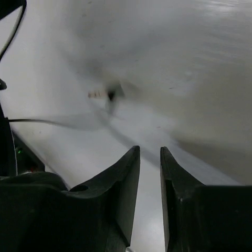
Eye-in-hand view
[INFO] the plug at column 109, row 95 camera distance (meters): 0.192
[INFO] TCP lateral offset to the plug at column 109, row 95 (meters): left 0.039
